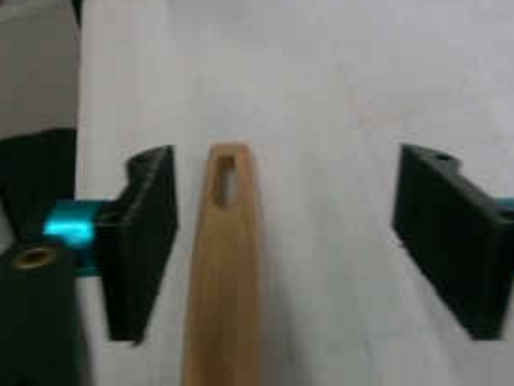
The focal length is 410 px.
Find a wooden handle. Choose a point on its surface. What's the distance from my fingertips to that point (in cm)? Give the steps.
Where the fingertips would meet: at (276, 183), depth: about 11.2 cm
Wooden handle: at (223, 253), depth: about 14.1 cm
Ahead = object depth - fingertip depth = 14.1 - 11.2 = 2.9 cm
Right of the fingertips: about -1.6 cm
Down from the fingertips: about 2.6 cm
Total distance = sqrt(ahead^2 + right^2 + down^2) = sqrt(2.9^2 + (-1.6)^2 + 2.6^2) = 4.2 cm
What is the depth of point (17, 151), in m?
0.254
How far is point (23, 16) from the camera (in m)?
1.194
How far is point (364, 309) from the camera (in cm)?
13.4
